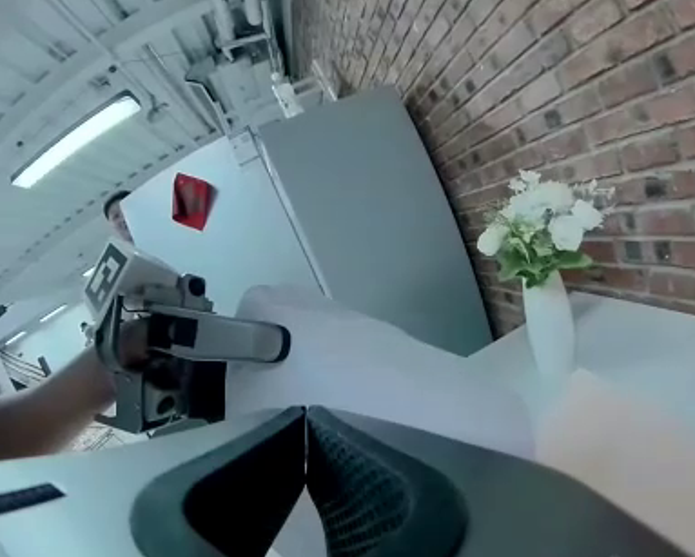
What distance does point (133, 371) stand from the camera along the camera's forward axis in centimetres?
16.2

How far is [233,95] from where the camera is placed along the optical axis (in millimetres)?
2094

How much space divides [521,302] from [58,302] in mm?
5071

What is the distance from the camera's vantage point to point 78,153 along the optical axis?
1.876 m

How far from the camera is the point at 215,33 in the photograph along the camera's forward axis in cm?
159.1

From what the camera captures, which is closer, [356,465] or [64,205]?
[356,465]

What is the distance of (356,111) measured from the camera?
82.9 centimetres

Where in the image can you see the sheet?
[363, 347]

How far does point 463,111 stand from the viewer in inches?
28.28

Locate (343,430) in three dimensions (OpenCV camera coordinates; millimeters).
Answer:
(0, 51, 85)

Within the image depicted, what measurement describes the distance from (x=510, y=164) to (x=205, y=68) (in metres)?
2.381

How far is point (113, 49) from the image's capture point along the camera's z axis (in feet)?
3.365

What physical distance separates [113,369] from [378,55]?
1268mm

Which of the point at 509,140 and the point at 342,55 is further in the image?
the point at 342,55

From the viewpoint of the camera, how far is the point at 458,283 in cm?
95.4

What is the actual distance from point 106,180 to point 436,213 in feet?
12.818

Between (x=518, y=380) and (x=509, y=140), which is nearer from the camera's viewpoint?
(x=518, y=380)

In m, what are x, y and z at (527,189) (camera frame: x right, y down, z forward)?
(0.262, -0.126, 0.358)
